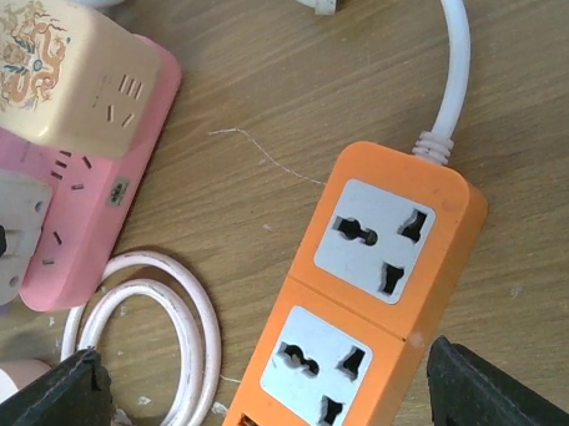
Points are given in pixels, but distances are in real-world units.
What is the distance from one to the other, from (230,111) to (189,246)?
72 millimetres

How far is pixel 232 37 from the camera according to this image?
255mm

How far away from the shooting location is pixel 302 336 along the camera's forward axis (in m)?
0.17

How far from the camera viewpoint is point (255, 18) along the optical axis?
24.9 cm

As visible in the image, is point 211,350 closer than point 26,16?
No

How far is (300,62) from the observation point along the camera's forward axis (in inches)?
9.06

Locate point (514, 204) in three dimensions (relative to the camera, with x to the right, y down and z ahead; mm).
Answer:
(81, -3, 173)

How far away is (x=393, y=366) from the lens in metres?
0.16

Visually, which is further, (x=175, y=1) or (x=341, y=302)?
(x=175, y=1)

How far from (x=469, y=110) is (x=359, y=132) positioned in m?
0.04

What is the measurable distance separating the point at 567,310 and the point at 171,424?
0.17 meters

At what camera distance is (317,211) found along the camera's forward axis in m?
0.18

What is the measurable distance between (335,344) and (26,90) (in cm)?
15.0

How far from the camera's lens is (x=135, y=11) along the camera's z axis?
302 mm

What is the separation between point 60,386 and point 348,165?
0.12m

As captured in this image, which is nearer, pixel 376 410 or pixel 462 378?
pixel 462 378

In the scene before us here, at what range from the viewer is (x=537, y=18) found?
178 millimetres

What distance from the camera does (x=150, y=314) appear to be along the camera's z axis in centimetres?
25.5

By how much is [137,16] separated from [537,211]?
253mm

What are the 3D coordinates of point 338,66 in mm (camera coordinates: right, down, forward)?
(24, -66, 219)

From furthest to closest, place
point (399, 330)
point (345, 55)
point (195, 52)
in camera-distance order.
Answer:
point (195, 52) > point (345, 55) > point (399, 330)

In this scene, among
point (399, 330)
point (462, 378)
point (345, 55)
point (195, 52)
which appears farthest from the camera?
point (195, 52)

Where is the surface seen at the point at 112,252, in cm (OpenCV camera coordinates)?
(-9.9, 2.3, 27.7)
